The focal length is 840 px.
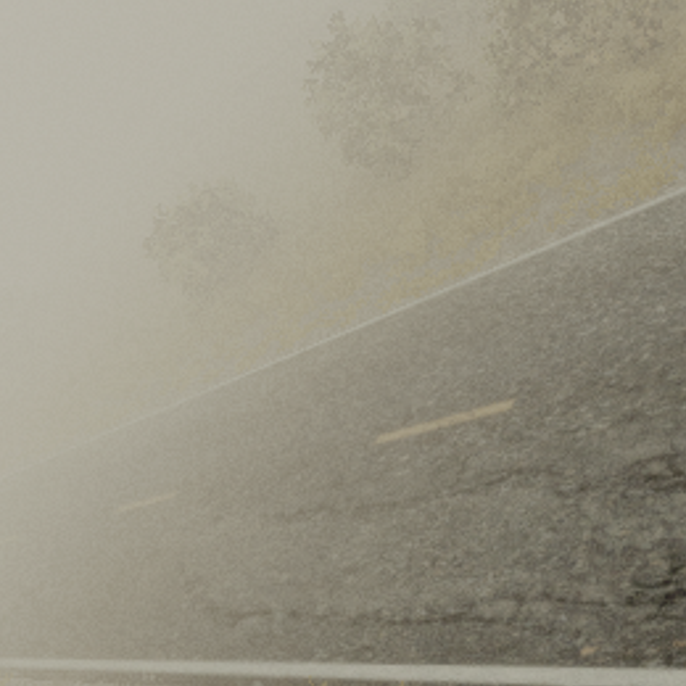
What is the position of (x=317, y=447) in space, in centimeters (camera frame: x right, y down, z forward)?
(-40, 162, 1280)

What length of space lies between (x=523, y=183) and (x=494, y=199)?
59 cm

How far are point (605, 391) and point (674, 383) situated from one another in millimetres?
772

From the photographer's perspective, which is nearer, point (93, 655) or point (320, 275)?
point (93, 655)

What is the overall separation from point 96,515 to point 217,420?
348 cm

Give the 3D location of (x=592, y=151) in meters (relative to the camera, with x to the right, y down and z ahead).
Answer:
(3.99, -2.91, 15.25)

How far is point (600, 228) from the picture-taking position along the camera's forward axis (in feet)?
41.2

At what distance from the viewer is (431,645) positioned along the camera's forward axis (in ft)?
26.2

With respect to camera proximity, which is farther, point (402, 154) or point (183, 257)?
point (183, 257)

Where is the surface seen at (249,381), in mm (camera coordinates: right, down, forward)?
(-1964, 857, 17518)

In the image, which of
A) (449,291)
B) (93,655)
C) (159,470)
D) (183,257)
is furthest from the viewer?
(183,257)

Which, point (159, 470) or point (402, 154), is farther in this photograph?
point (402, 154)

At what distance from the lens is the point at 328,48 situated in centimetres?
2136

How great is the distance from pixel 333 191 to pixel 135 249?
2178 centimetres

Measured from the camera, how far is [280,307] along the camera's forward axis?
20585 millimetres

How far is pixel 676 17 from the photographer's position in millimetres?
16347

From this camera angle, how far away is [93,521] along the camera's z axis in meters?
17.2

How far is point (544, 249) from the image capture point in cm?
1320

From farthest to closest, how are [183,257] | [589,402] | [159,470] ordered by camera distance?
1. [183,257]
2. [159,470]
3. [589,402]

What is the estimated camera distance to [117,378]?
80.4ft

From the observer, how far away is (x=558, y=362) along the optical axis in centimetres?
1034

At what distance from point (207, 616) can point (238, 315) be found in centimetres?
1133

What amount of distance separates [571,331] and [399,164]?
11.9m
